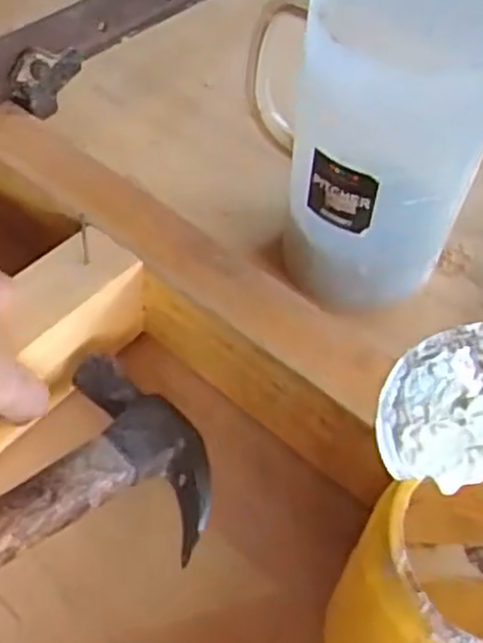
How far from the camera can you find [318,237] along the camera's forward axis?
1.657 ft

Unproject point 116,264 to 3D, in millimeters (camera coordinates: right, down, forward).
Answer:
(-78, -36, 467)

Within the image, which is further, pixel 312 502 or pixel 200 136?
pixel 200 136

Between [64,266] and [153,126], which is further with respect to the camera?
[153,126]

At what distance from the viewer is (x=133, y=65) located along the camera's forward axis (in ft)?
2.318

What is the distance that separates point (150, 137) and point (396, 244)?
270 millimetres

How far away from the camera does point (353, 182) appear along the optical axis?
1.501 feet

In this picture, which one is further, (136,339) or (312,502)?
(136,339)

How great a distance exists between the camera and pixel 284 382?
44.7 centimetres

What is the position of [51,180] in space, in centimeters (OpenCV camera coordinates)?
(-12.8, -9.4, 49.9)

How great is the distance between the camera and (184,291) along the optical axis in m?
0.464

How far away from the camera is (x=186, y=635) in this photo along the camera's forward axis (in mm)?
426

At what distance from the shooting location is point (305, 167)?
0.473 meters

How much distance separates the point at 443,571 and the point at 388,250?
221 millimetres

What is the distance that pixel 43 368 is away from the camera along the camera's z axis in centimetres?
44.5

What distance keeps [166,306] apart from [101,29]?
0.257m

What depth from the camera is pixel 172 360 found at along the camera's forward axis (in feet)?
1.687

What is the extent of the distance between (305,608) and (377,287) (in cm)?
21.7

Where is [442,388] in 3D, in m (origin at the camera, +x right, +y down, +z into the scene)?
(0.078, 0.026, 0.302)

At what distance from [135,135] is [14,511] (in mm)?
389

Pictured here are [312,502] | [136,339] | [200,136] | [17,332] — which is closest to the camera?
[17,332]

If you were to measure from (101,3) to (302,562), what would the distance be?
434 millimetres

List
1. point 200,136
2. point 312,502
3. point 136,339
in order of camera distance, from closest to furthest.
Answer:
point 312,502 < point 136,339 < point 200,136
